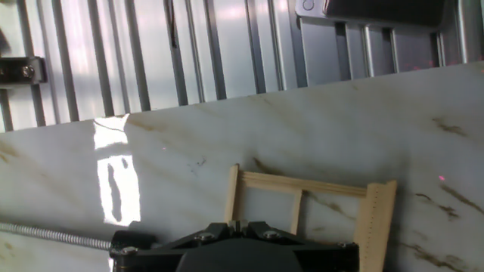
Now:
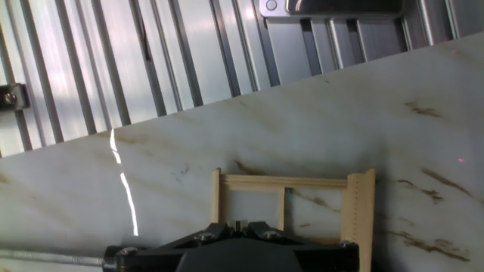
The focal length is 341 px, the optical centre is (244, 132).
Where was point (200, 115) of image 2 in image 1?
[222, 108]
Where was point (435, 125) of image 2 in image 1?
[460, 143]
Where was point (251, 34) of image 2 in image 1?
[283, 32]
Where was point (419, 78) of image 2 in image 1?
[448, 95]
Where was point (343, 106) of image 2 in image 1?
[369, 115]
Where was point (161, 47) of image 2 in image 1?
[189, 36]
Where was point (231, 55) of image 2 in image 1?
[261, 51]
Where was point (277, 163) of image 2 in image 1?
[296, 165]
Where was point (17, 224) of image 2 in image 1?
[22, 200]
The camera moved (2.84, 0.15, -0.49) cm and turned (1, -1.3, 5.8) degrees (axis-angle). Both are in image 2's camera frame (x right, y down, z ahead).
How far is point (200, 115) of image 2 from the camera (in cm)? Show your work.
Same point in image 1: (222, 108)
Lens distortion: small
With the camera's turn undone = (222, 108) rotated by (-1, 1.3, -5.8) degrees = (228, 116)
Shift in x = 228 − 200 = 28 px
Pixels from centre = 228 − 244 = -16 px
Depth = (focal length × move right − pixels from centre × move ahead) ÷ shift = (341 × 2.84 − (-16) × (-0.49)) ÷ 28 = (968.44 − 7.84) ÷ 28 = 960.6 ÷ 28 = 34.3 cm
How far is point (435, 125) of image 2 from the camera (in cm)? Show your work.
Same point in image 1: (460, 143)
Lens distortion: small
With the camera's turn undone = (460, 143) rotated by (-1, 1.3, -5.8) degrees = (471, 127)
Shift in x = 471 − 435 = 36 px
Pixels from centre = 471 − 244 = 227 px
Depth = (focal length × move right − pixels from centre × move ahead) ÷ shift = (341 × 2.84 − 227 × (-0.49)) ÷ 36 = (968.44 − (-111.23)) ÷ 36 = 1079.67 ÷ 36 = 30.0 cm
